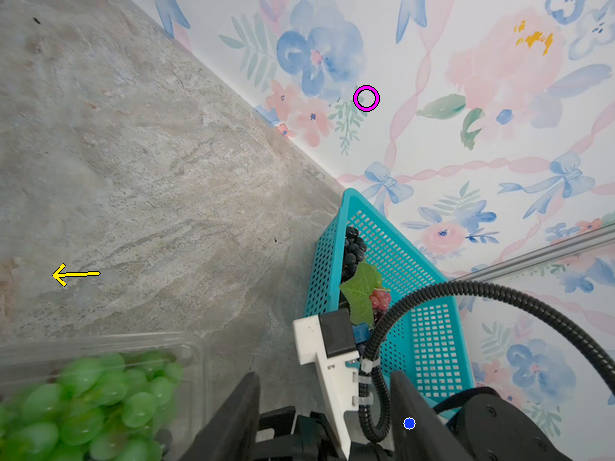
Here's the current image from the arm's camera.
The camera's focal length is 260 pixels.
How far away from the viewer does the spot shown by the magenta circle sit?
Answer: Approximately 493 mm
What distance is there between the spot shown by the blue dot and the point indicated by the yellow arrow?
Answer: Approximately 291 mm
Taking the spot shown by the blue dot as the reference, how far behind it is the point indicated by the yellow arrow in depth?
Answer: Approximately 164 mm
